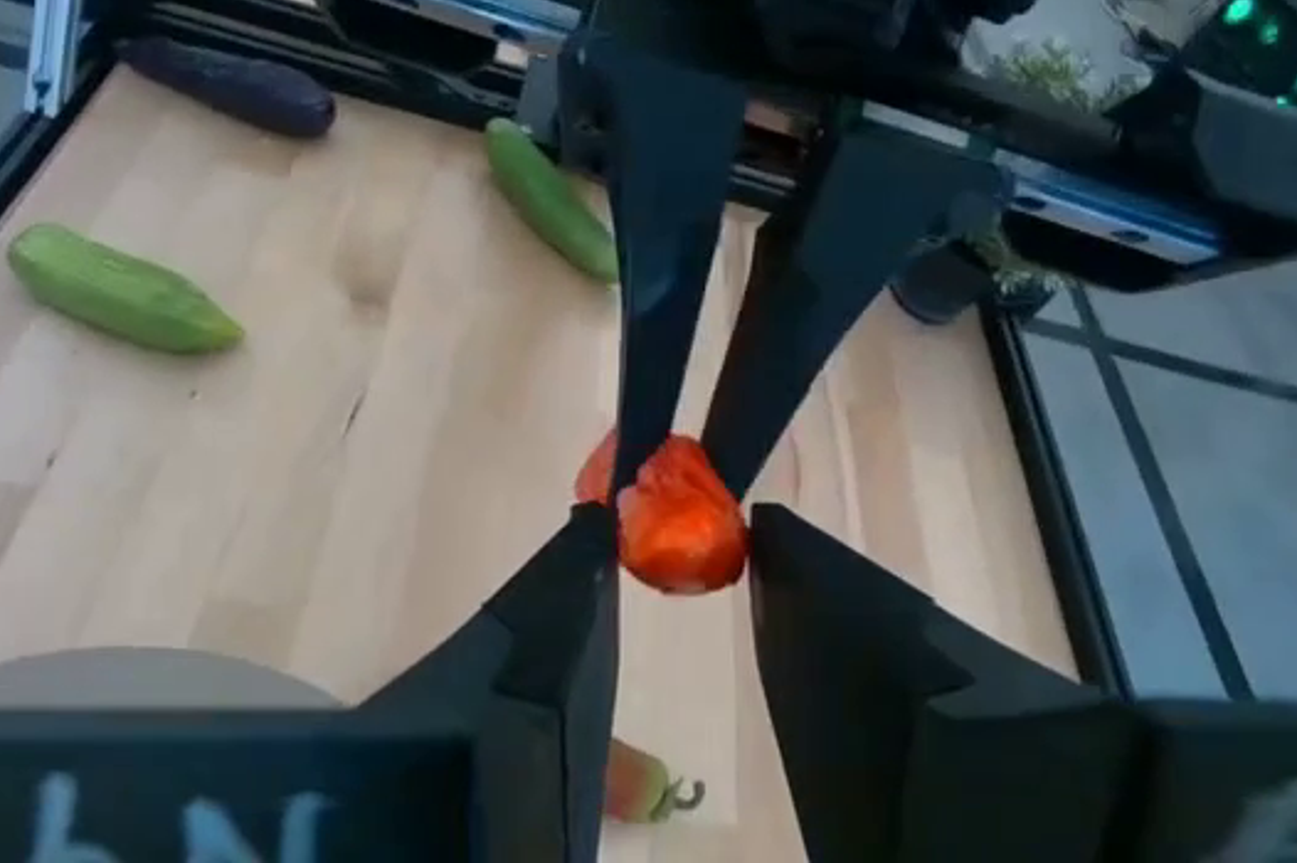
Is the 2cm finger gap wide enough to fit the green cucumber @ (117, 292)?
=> no
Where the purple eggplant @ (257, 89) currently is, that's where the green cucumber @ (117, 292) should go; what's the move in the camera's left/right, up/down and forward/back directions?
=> 2.2cm right / 16.2cm up / 12.6cm forward
